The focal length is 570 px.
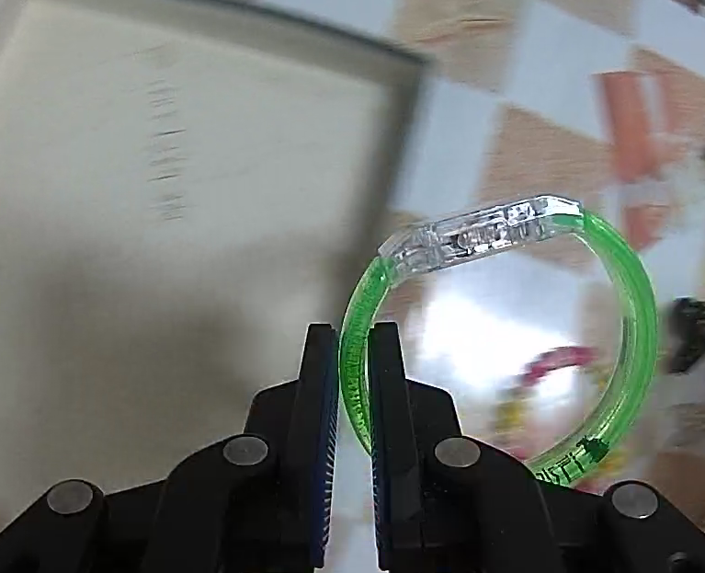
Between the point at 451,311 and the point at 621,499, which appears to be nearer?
the point at 621,499

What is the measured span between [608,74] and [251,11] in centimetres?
18.0

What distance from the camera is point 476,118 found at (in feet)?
0.81

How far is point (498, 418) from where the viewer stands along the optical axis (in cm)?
23.7

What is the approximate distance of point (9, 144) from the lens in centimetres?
22.5

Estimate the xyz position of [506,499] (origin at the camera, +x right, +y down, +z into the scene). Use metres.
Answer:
(0.021, 0.030, 0.072)

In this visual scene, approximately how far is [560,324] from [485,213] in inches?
5.29

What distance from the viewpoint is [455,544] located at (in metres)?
0.07

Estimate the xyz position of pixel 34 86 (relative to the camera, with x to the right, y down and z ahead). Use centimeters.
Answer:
(-15.3, -9.0, 22.8)

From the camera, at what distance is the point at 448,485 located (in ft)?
0.26

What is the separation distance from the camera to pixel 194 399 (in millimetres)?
224

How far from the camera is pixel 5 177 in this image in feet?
0.73

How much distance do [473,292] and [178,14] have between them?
0.604 feet

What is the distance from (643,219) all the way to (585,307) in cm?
5.5

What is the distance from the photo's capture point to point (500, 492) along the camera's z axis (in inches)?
2.88

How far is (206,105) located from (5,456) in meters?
0.19

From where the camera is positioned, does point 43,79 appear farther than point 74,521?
Yes

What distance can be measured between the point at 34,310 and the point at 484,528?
0.717ft

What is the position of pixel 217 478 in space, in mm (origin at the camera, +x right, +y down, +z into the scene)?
(-19, 28, 76)

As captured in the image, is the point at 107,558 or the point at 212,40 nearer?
the point at 107,558

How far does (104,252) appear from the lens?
224mm
